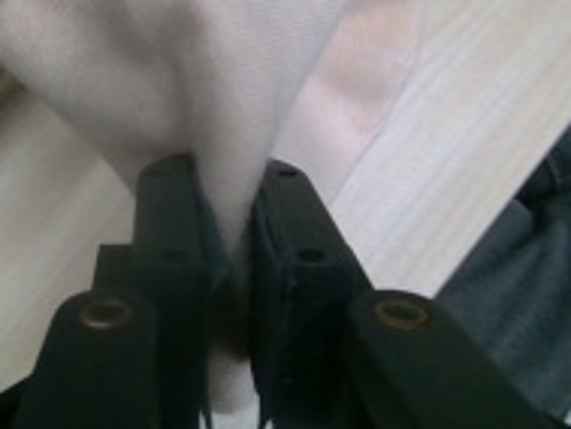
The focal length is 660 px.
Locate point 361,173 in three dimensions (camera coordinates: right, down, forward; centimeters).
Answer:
(2.4, -1.4, 22.6)

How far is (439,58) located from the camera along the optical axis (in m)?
0.23

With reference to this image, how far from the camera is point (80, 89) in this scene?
10.4 centimetres

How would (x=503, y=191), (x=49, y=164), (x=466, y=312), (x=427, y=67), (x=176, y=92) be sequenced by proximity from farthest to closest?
(x=466, y=312) → (x=503, y=191) → (x=427, y=67) → (x=49, y=164) → (x=176, y=92)

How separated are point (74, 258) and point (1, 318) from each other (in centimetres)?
2.7

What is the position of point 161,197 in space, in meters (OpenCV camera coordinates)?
(-0.018, -0.002, 0.093)

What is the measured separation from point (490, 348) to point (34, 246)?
9.89 inches

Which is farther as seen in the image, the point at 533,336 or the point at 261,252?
the point at 533,336

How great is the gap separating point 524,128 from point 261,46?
180 millimetres

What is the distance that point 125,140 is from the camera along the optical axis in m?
0.12

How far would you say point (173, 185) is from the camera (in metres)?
0.10

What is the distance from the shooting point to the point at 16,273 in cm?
18.1

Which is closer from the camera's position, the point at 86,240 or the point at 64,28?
the point at 64,28

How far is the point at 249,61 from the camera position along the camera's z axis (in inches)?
3.68

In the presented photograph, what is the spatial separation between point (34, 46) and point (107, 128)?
20 millimetres

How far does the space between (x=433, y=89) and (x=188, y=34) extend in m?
0.15

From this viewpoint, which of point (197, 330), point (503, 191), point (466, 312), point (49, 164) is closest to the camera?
point (197, 330)

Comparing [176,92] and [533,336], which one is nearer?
[176,92]

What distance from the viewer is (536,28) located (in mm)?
247

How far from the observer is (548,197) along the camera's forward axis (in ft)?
1.42

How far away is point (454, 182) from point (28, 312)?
0.15 metres

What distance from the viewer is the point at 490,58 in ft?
0.79

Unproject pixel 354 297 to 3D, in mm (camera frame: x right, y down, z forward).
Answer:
(8, 10, 81)
